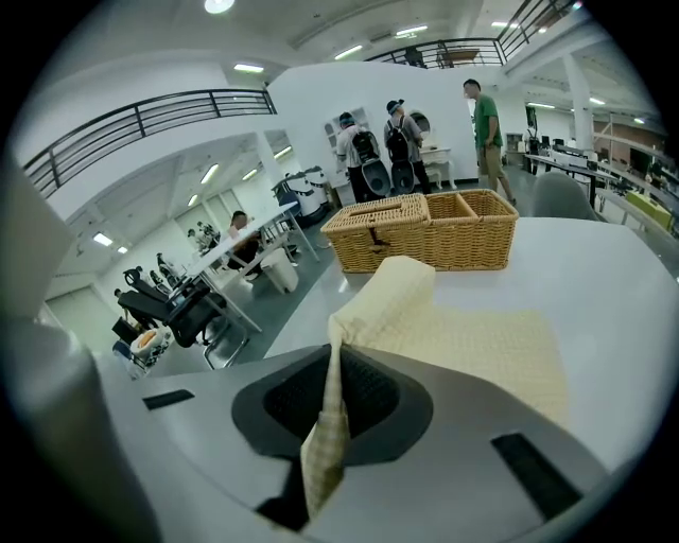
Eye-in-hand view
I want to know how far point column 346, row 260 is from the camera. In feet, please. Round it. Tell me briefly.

Point column 346, row 260 is at a depth of 1 ft.

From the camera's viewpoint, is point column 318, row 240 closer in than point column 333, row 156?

Yes

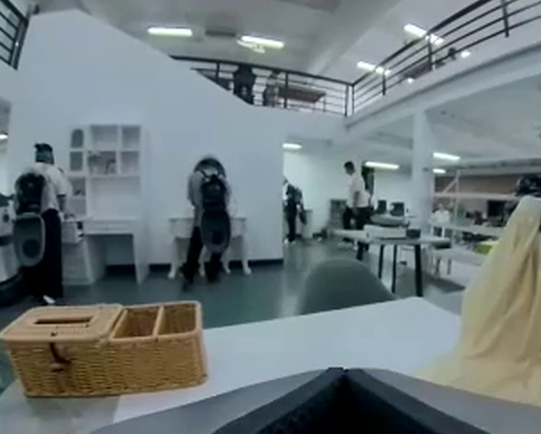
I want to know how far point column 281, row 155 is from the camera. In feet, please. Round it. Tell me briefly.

Point column 281, row 155 is at a depth of 13 ft.

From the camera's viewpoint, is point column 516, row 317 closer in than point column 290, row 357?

Yes

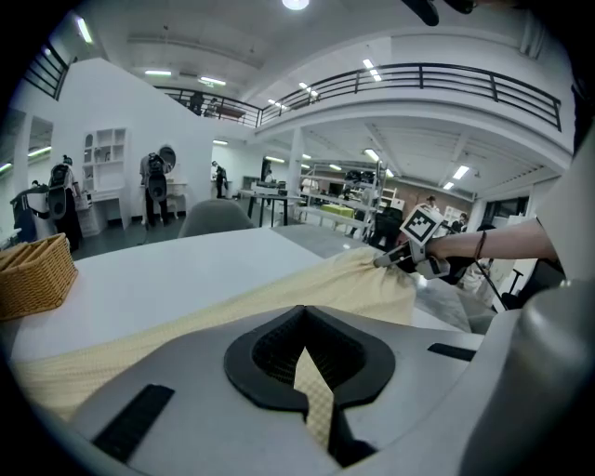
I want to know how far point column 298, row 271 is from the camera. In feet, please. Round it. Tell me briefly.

Point column 298, row 271 is at a depth of 1 ft.

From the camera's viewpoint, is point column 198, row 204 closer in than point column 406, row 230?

No

